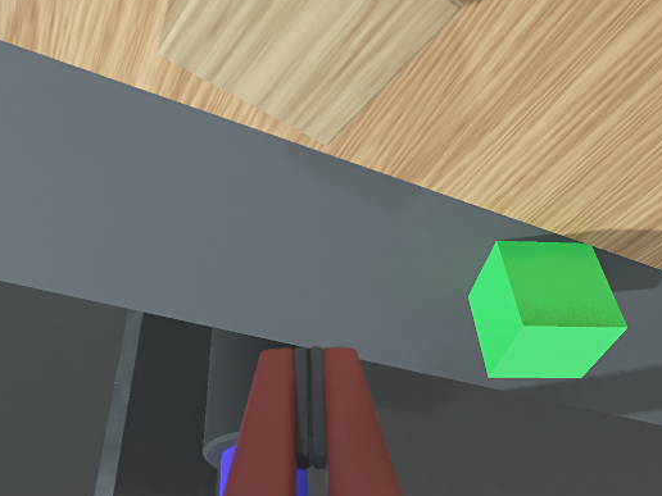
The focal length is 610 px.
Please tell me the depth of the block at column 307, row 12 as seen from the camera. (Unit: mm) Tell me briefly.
About 141 mm.
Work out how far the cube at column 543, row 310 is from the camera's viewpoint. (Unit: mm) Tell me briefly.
The depth is 279 mm.
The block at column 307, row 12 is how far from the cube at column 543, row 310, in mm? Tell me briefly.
Straight line: 190 mm.
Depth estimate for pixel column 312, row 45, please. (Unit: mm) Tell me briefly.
It's about 148 mm away.
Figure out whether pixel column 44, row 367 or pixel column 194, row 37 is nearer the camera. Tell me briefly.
Pixel column 194, row 37 is closer.
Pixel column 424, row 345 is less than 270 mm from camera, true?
No.
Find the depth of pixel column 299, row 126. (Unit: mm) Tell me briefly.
Around 168 mm.
